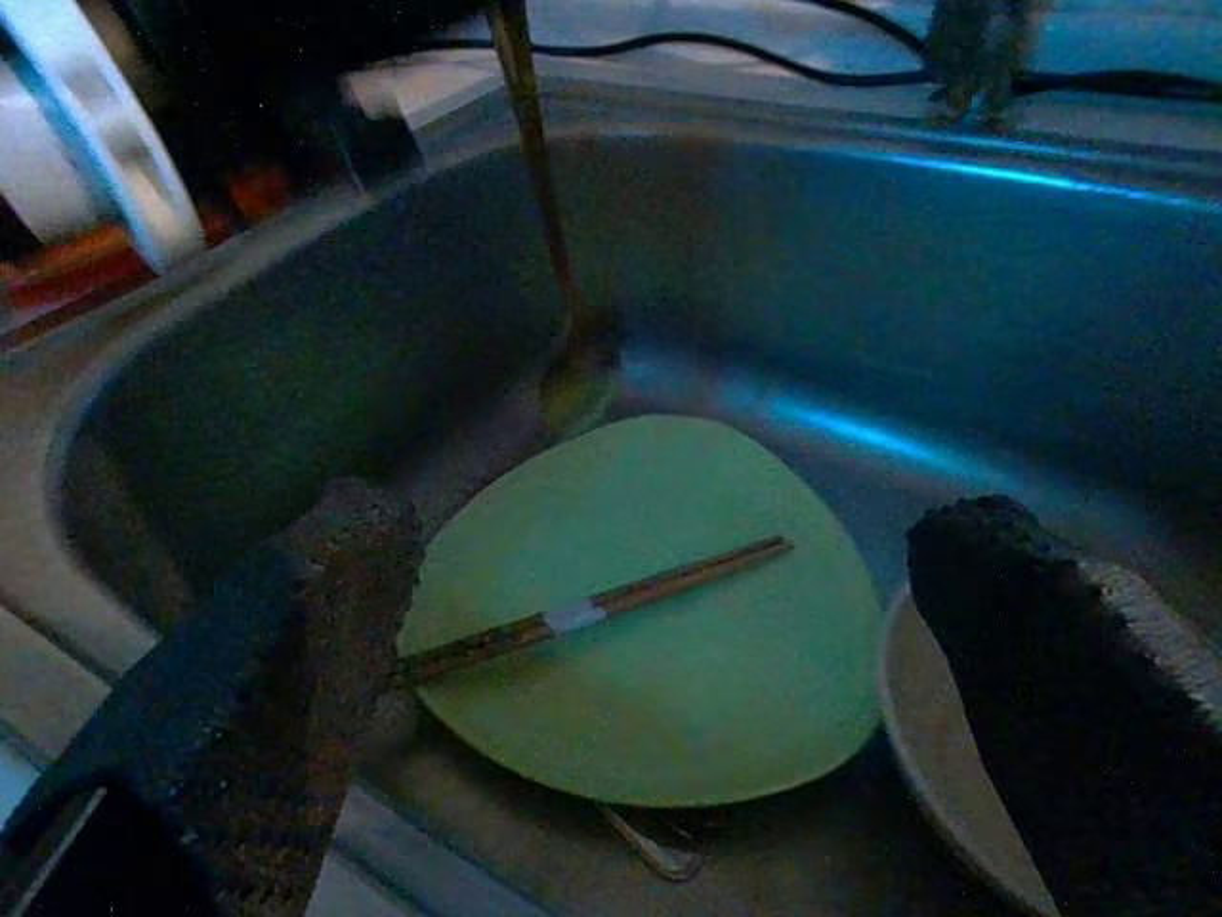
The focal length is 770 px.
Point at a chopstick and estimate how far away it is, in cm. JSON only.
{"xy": [499, 640], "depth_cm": 34.4}
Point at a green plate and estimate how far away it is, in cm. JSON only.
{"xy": [728, 692], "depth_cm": 32.9}
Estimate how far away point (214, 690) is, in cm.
6.0
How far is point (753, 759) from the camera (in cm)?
30.4
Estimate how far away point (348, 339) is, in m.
0.37
